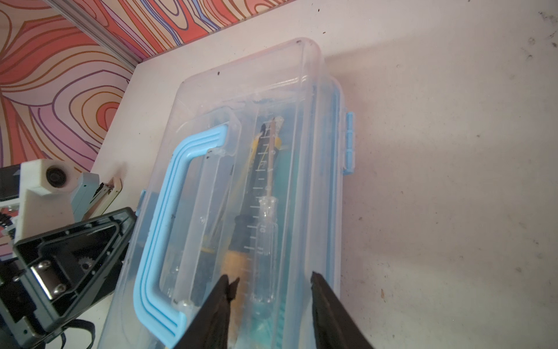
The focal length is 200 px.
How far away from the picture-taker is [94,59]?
22.54 inches

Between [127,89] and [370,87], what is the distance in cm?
67.5

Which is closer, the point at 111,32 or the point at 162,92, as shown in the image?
the point at 162,92

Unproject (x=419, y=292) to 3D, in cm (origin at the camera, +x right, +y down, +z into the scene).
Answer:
(12.4, 9.1, 16.0)

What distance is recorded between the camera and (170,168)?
0.152 meters

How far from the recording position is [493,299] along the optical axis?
14.1 cm

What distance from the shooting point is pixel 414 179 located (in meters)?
0.185

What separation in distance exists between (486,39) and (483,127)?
0.307 feet

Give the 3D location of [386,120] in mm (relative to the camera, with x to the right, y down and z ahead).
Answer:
(131, -55, 214)

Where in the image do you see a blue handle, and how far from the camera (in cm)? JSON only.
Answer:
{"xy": [163, 226], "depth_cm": 14.1}

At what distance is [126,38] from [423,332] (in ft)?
2.801

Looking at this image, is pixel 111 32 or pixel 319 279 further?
pixel 111 32

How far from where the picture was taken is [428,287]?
0.158m

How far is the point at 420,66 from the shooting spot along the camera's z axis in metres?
0.216

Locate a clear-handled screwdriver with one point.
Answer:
(265, 236)

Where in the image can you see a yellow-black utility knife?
(259,157)

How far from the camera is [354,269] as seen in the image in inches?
7.28

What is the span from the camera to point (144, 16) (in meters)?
0.505

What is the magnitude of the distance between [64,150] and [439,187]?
2.616 ft

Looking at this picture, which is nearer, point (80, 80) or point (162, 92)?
point (162, 92)
